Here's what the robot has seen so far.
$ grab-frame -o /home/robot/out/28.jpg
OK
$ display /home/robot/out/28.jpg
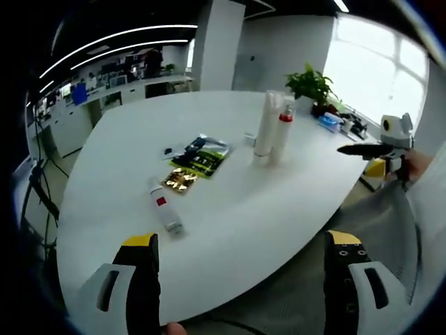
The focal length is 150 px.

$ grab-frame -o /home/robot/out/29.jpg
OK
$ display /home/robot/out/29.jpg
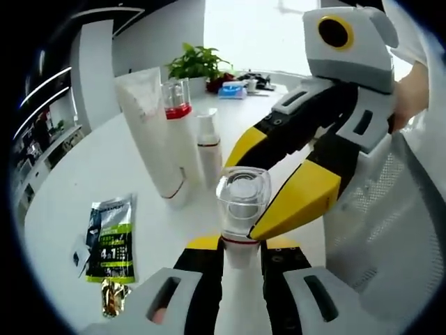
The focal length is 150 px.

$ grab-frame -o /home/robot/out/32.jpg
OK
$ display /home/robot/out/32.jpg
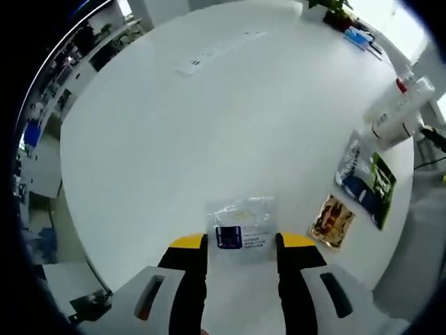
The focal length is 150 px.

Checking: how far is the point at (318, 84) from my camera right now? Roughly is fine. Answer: 22 cm
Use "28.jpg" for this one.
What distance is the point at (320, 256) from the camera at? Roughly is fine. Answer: 20 cm
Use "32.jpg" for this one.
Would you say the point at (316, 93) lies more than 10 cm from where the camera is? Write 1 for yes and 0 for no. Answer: 1
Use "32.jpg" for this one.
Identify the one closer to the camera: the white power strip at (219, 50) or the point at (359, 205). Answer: the point at (359, 205)
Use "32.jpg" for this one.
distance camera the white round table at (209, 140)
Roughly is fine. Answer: 20 cm
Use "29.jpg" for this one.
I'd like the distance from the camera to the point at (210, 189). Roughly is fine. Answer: 23 cm
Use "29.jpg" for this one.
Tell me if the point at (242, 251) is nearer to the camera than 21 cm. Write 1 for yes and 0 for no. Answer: 1
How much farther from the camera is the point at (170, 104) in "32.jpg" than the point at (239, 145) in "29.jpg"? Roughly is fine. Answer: 12 cm
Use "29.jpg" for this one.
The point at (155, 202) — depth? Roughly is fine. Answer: 21 cm
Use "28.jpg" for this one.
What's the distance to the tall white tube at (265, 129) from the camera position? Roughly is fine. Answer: 30 cm
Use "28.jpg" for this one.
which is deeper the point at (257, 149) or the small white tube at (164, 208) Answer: the point at (257, 149)
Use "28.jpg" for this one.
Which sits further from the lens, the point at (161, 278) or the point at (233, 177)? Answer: the point at (233, 177)
